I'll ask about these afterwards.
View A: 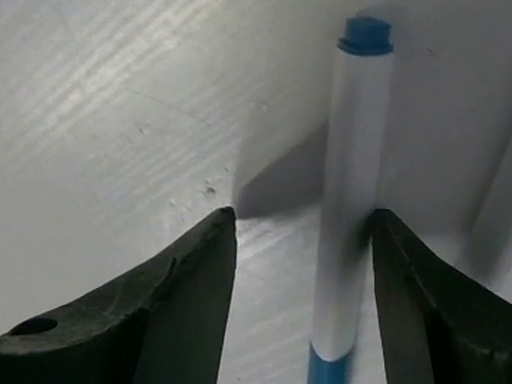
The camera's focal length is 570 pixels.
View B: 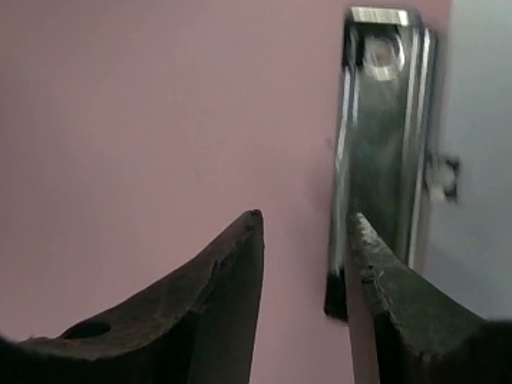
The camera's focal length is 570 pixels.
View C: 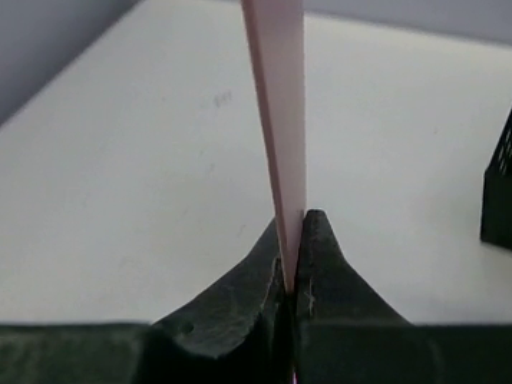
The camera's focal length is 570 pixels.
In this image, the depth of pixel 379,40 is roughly 63.2cm.
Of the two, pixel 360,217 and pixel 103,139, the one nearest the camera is pixel 360,217.
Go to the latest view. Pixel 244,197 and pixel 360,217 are 11.4cm apart.
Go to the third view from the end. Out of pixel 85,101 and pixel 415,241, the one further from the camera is pixel 85,101.
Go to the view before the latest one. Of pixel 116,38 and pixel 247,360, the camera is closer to pixel 247,360.
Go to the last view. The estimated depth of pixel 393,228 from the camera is 47.3cm.
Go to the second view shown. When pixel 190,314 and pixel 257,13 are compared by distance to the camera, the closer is pixel 190,314.
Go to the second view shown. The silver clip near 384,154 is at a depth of 16.6cm.
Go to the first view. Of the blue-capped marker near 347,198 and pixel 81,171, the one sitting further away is pixel 81,171.
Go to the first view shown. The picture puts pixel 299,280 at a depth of 16.0cm.
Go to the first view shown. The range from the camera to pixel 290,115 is 13.9cm.
